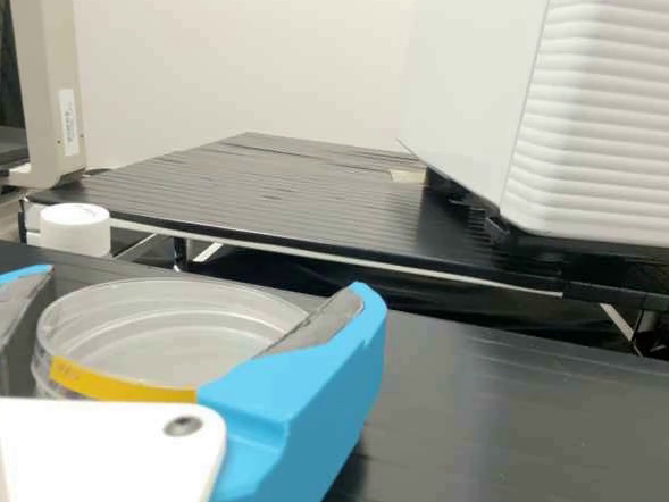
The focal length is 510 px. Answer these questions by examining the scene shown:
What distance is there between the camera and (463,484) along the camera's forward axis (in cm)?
15.5

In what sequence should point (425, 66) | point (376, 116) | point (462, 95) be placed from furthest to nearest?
1. point (376, 116)
2. point (425, 66)
3. point (462, 95)

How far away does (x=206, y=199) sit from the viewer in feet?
1.422

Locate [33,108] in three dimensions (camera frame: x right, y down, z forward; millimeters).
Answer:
(-212, -100, 365)

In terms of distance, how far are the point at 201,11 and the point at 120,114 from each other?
1.022 feet

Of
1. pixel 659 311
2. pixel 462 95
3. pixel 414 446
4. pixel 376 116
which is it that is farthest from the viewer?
pixel 376 116

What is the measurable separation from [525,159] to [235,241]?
200mm

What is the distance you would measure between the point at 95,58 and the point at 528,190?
46.82 inches

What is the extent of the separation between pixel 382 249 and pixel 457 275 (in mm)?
54

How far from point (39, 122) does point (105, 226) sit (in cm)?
11.0

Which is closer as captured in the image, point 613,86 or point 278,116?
point 613,86

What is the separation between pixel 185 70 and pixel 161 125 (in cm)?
14.1

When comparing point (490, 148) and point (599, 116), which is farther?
point (490, 148)

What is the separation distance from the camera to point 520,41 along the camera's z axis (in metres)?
0.291

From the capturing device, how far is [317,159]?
2.310ft

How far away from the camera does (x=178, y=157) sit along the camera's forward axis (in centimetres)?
60.1

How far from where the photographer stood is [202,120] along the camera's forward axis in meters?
1.175

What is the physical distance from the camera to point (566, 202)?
266 millimetres

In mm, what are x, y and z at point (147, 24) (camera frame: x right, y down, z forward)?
(-409, -495, 1129)

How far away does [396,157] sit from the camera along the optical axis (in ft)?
2.660

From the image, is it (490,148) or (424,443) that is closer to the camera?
(424,443)

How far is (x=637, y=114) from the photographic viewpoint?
0.248m

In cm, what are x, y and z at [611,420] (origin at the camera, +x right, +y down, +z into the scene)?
(10.4, 6.4, 19.3)
